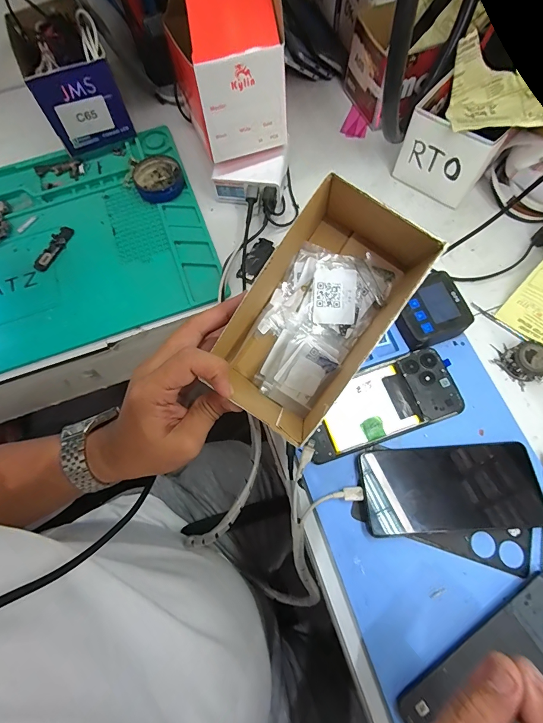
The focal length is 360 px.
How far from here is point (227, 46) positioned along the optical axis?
0.371 meters

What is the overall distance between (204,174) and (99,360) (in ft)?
0.931

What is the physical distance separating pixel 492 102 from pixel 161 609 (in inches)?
24.53

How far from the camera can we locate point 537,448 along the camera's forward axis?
0.364 meters

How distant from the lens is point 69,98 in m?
0.432

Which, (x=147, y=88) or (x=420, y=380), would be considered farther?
(x=147, y=88)

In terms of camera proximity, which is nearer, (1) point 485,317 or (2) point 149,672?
(2) point 149,672

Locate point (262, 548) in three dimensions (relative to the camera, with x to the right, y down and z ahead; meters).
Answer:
(-0.012, 0.266, 0.515)

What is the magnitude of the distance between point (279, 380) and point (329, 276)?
0.105 metres

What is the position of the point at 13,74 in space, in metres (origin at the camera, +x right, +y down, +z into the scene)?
(-0.383, -0.426, 0.537)

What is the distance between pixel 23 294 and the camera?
432 mm

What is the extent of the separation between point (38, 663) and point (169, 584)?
145 millimetres

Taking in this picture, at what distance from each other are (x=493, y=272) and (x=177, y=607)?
1.601 feet

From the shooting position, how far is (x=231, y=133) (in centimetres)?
41.0

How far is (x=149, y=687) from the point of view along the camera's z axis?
0.247 m

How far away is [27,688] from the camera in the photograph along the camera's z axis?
0.183 meters

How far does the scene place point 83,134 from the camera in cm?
47.1

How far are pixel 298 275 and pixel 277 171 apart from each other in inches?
7.36

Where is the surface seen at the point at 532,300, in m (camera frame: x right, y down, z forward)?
(0.291, -0.068, 0.405)

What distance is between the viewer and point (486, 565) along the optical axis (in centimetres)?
32.4

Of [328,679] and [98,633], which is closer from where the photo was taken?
[98,633]

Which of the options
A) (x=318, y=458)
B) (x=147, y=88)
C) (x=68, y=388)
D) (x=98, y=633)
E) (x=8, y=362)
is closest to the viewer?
(x=98, y=633)

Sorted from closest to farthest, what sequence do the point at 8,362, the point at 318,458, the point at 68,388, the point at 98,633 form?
1. the point at 98,633
2. the point at 318,458
3. the point at 8,362
4. the point at 68,388
